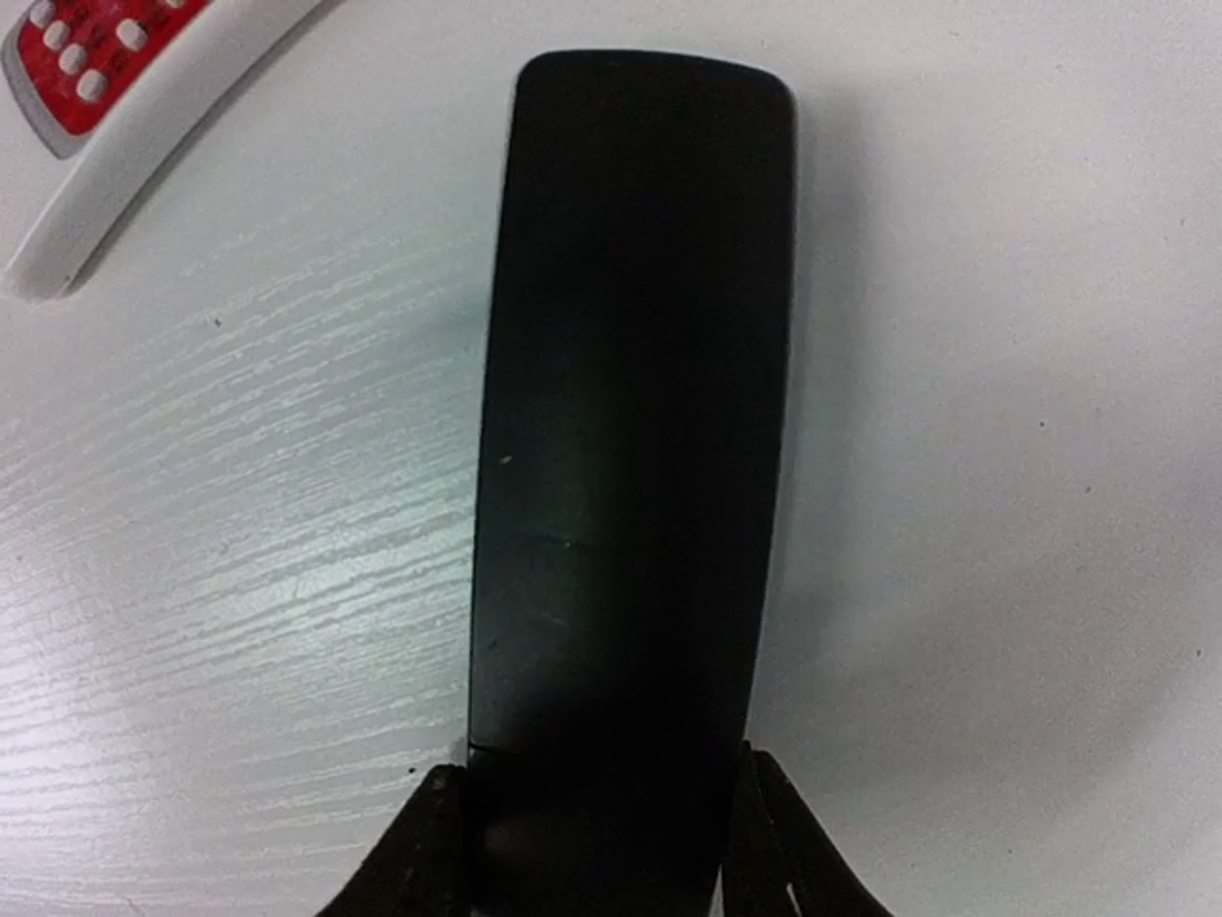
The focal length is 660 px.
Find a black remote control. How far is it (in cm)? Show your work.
Pixel: (631, 421)
Edges: (479, 477), (774, 499)
Size in the image = √((774 - 479)² + (499 - 477)²) = 296 px
Physical size ≈ 3.7 cm
Distance from the camera = focal length × physical size / size in the image = 660 × 3.7 / 296 = 8.2 cm
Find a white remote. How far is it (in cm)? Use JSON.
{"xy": [105, 134], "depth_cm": 7.2}
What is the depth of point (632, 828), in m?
0.08
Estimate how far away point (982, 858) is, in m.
0.10
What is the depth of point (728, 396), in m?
0.08
